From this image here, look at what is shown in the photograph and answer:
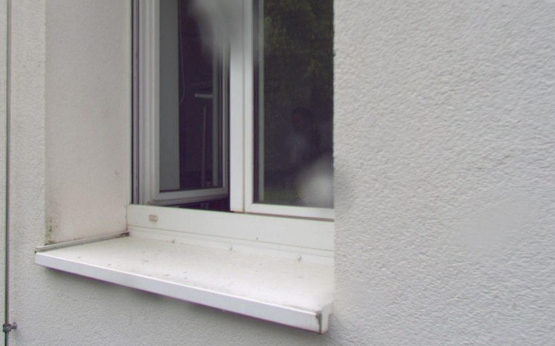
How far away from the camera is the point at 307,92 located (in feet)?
5.89

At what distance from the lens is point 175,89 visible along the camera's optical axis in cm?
239

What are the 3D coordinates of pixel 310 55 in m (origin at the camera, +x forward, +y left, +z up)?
(1.84, -0.10, 0.36)

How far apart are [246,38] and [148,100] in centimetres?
57

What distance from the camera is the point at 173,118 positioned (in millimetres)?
2350

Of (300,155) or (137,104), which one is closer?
(300,155)

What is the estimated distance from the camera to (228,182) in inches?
108

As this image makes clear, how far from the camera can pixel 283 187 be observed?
12.7 feet

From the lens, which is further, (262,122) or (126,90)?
(126,90)

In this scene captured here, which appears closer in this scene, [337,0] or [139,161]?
[337,0]

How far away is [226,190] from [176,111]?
0.57 metres

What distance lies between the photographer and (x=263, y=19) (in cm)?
194

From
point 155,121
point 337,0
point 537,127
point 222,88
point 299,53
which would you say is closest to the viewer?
point 537,127

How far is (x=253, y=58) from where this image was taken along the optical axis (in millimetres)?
1853

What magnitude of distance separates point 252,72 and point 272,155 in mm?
283

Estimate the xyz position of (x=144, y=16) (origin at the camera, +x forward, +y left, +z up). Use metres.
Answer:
(2.24, 0.54, 0.62)

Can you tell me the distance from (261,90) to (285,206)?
7.10 ft

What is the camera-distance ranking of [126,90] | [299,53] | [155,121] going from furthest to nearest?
[155,121] → [126,90] → [299,53]

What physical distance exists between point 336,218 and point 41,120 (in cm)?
290

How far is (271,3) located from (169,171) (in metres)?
0.87

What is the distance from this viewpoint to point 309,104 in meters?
1.82

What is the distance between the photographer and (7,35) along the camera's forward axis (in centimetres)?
210

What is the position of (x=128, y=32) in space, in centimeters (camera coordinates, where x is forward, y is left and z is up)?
(216, 59, 54)
